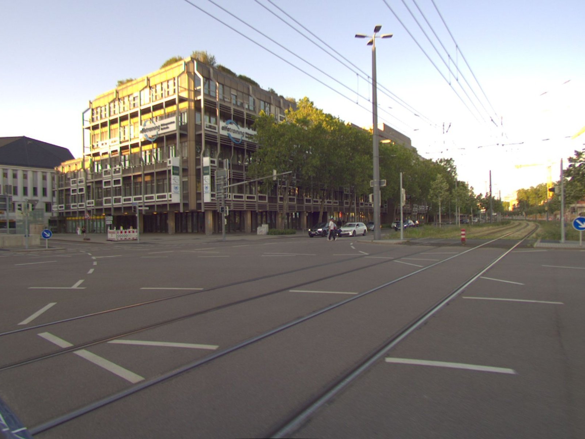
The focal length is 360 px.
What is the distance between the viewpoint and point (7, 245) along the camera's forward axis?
27.7 m

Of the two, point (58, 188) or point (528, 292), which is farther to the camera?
point (58, 188)

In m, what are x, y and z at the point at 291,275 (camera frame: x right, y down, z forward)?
(-0.03, 1.53, 10.38)

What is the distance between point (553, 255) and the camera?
15.0 meters

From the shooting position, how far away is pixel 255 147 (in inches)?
1996

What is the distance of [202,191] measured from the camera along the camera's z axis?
51.4 meters

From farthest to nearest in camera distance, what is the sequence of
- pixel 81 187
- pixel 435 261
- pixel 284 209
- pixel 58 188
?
1. pixel 58 188
2. pixel 81 187
3. pixel 284 209
4. pixel 435 261

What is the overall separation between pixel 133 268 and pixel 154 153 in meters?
37.6

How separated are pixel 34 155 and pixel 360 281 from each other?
87.4 metres

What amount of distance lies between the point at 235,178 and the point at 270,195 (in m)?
8.11

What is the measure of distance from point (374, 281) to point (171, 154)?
43077 mm

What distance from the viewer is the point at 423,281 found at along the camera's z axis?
9019mm

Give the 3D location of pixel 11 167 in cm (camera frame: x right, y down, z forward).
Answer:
(-5563, -999, 7004)

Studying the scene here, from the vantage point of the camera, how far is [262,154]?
42159 mm

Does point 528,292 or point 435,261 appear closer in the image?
point 528,292

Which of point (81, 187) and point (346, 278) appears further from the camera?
point (81, 187)

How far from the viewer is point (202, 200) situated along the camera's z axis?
140ft

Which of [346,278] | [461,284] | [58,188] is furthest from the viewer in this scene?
[58,188]

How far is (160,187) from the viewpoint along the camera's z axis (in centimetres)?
5139

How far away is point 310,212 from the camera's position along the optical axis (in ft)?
208

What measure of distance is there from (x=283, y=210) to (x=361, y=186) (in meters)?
12.8

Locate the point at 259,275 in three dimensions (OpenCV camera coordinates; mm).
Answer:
(-942, 1528, 10275)

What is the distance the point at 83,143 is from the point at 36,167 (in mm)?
28675
